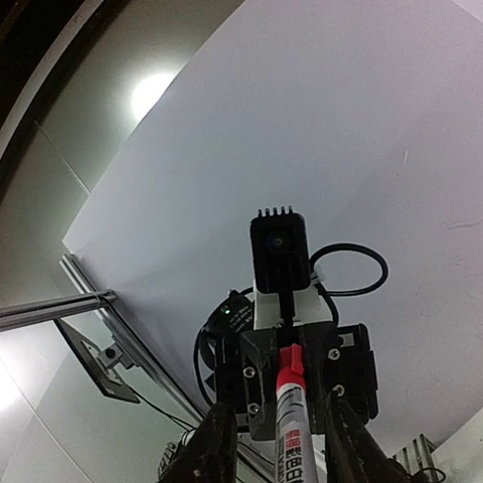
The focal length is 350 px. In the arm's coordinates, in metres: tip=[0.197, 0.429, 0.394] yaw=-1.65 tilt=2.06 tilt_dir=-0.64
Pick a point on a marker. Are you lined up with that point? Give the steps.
Marker: pixel (295, 448)
Spot straight below the gripper: (285, 415)
Error right in the image ≈ -0.002 m
Error up in the image ≈ -0.016 m
Image right, in the arm's axes = (cos(yaw), sin(yaw)) = (cos(-1.65), sin(-1.65)) = (-0.079, -0.997)
Image up, in the arm's axes = (-sin(yaw), cos(yaw)) = (0.997, -0.079)
Move = error right · image right + error up · image up = -0.002 · (-0.079, -0.997) + (-0.016) · (0.997, -0.079) = (-0.016, 0.003) m
Target = tip + move = (0.197, 0.429) + (-0.016, 0.003) = (0.181, 0.432) m
Distance to move = √((-0.016)² + 0.003²) = 0.016 m
Lined up (within 0.02 m)? 0.016 < 0.02, so yes
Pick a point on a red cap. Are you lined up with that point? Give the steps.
Red cap: pixel (290, 356)
Spot straight below the gripper: (285, 415)
Error right in the image ≈ 0.014 m
Error up in the image ≈ 0.044 m
Image right, in the arm's axes = (cos(yaw), sin(yaw)) = (cos(-1.65), sin(-1.65)) = (-0.079, -0.997)
Image up, in the arm's axes = (-sin(yaw), cos(yaw)) = (0.997, -0.079)
Move = error right · image right + error up · image up = 0.014 · (-0.079, -0.997) + 0.044 · (0.997, -0.079) = (0.043, -0.017) m
Target = tip + move = (0.197, 0.429) + (0.043, -0.017) = (0.240, 0.412) m
Distance to move = √(0.043² + (-0.017)²) = 0.046 m
Lined up (within 0.02 m)? 0.046 ≥ 0.02, so no
